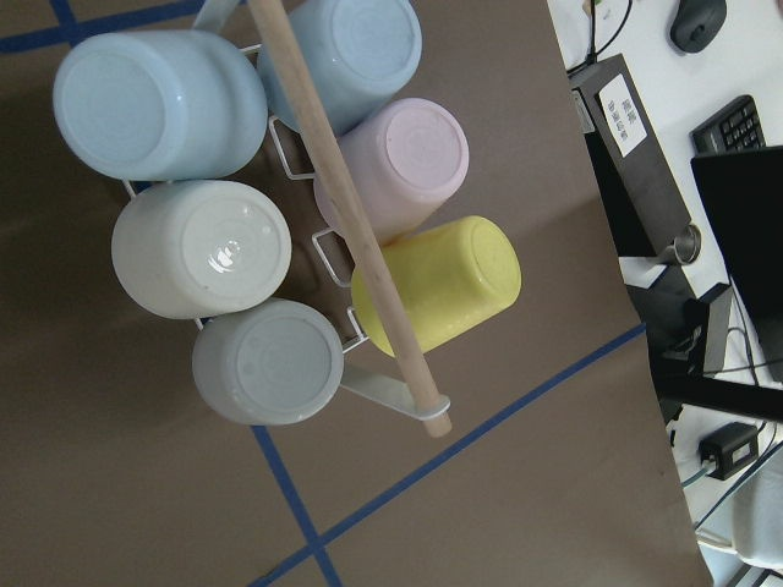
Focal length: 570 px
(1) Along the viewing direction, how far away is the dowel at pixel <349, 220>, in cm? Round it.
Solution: 26
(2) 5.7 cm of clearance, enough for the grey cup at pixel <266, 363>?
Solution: no
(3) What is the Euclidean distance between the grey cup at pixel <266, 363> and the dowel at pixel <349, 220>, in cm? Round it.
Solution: 8
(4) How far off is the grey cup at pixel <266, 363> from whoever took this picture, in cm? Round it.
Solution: 26
